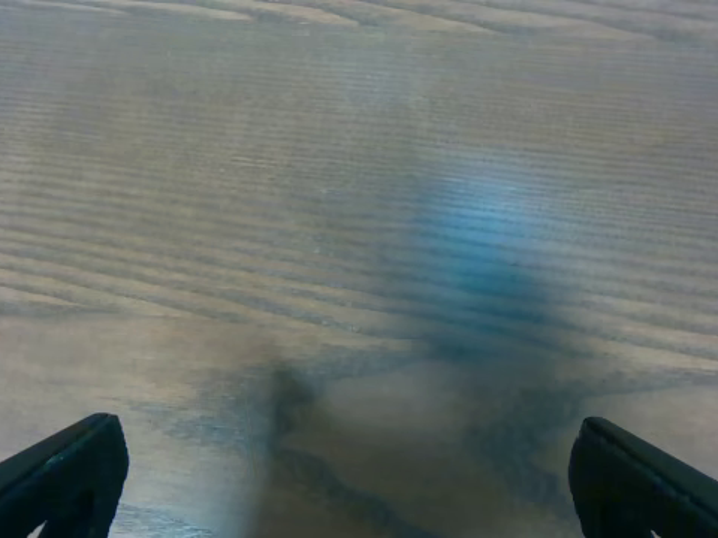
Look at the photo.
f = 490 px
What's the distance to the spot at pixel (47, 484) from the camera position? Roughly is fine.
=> 0.07 m
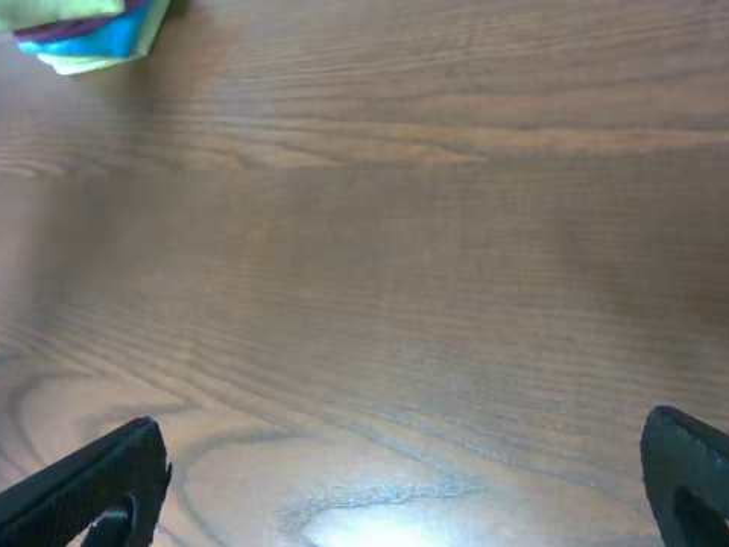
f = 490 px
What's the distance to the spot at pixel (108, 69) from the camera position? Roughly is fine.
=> 0.56 m
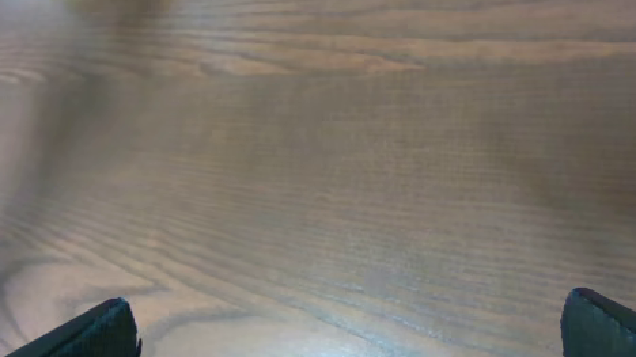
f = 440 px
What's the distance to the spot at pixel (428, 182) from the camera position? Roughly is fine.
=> 0.27 m
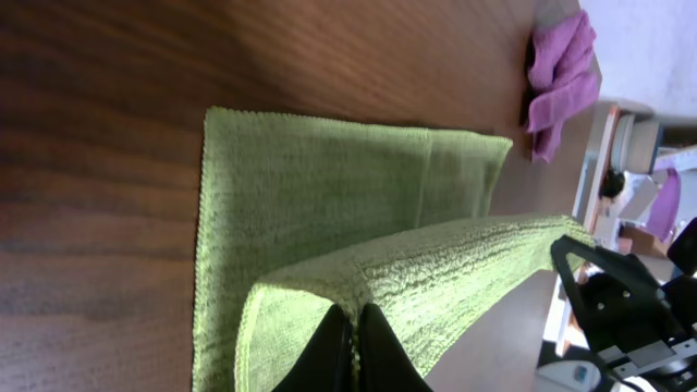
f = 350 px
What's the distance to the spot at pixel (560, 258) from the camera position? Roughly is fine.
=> 0.30 m
